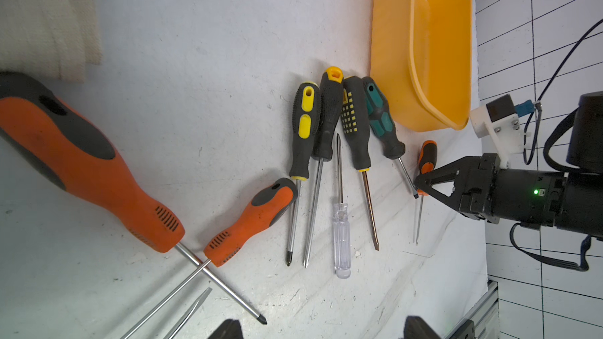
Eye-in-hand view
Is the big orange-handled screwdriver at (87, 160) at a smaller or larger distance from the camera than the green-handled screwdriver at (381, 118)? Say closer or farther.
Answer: closer
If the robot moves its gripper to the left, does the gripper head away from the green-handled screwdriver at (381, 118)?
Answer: yes
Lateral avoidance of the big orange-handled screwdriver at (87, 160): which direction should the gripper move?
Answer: right
